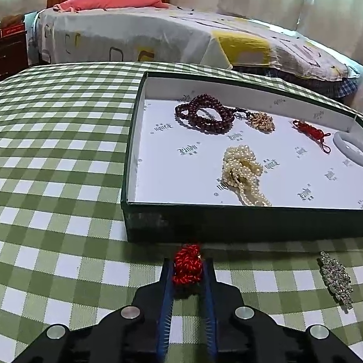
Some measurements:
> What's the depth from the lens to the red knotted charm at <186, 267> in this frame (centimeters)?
It's roughly 10.8 centimeters from the lens.
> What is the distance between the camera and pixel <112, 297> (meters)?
Close to 0.110 meters.
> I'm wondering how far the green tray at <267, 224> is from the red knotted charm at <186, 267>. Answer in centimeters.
That's roughly 5.4 centimeters.
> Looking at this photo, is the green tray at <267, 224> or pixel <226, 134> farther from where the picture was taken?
My answer is pixel <226, 134>.
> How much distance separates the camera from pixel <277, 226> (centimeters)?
It's about 13.4 centimeters away.
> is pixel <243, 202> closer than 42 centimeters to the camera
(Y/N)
Y
